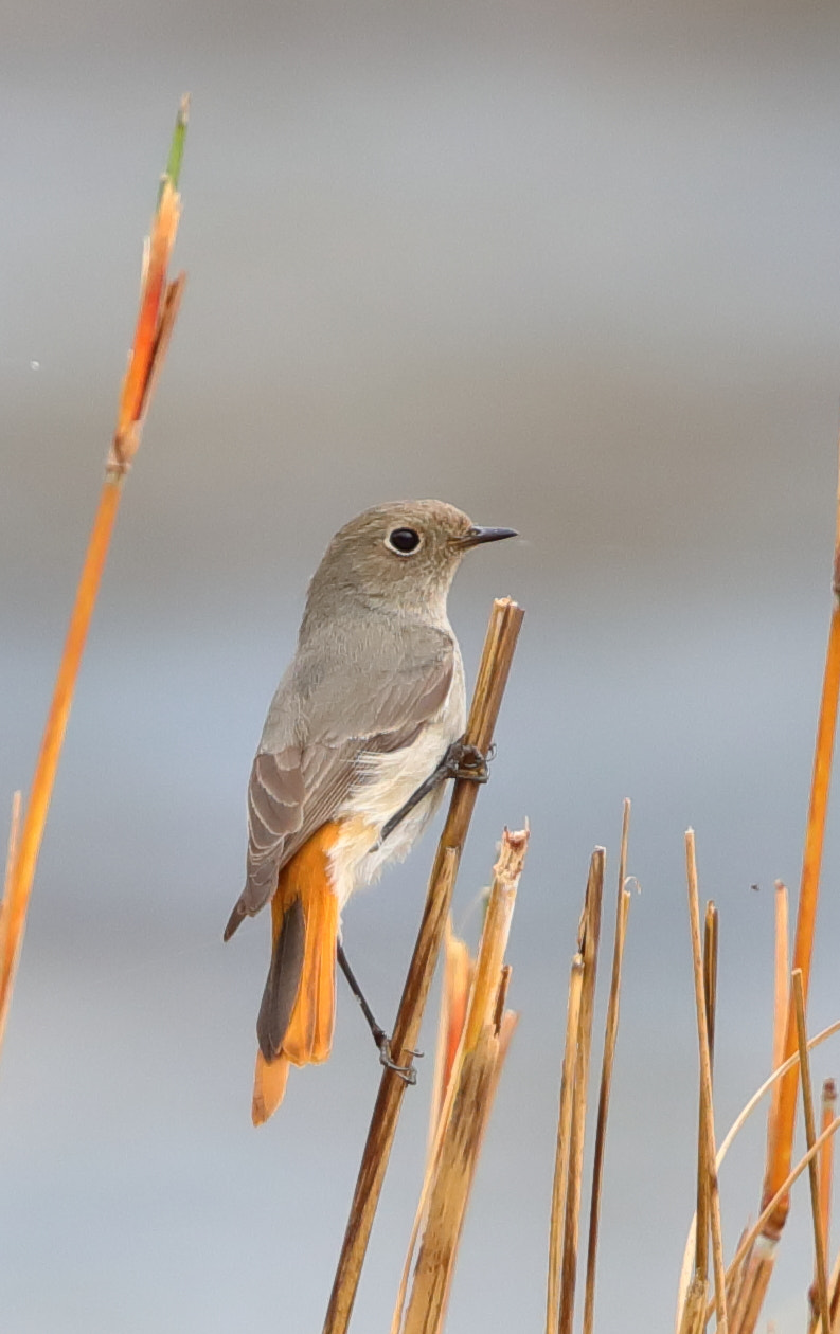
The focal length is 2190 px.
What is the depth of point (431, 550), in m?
0.554
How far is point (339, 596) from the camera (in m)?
0.564
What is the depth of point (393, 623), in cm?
55.0
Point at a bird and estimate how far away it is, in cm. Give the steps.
Pixel: (353, 762)
Edges: (256, 1124), (416, 501)
Size in the image = √((416 − 256)² + (1124 − 501)²) = 643 px
Actual size ≈ 14.9 cm
Depth = focal length × actual size ÷ size in the image = 2190 × 14.9 ÷ 643 = 50.7 cm
